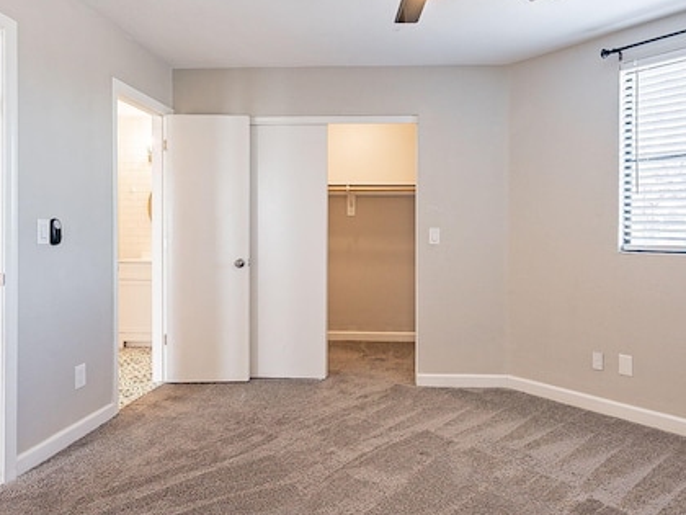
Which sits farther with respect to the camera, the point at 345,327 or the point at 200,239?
the point at 345,327

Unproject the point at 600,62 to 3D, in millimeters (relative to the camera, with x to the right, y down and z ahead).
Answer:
(1697, -1282, 2908)

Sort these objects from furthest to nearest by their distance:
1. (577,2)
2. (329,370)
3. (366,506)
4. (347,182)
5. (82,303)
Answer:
(347,182)
(329,370)
(82,303)
(577,2)
(366,506)

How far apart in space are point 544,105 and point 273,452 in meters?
2.84

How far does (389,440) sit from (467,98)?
8.13ft

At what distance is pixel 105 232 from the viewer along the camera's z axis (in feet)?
10.2

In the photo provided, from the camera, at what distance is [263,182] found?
12.6 feet

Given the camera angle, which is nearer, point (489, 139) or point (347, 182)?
point (489, 139)

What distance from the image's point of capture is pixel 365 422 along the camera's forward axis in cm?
298

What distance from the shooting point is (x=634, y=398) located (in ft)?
9.30

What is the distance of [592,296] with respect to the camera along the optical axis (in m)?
3.03

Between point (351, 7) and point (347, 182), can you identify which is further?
point (347, 182)

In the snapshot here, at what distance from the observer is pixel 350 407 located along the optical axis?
324 centimetres

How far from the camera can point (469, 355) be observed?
3.60m

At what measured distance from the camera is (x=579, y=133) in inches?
120

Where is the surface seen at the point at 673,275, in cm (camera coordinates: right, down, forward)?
(196, 11, 262)

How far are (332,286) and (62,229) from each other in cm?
292

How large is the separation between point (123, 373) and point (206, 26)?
282cm

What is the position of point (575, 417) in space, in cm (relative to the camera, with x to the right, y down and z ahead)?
(149, 102, 294)

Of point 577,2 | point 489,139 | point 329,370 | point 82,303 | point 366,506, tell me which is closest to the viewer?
point 366,506

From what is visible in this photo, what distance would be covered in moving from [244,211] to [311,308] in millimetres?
915

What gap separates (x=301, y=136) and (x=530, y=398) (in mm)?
2609

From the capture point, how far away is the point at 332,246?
5.21 m
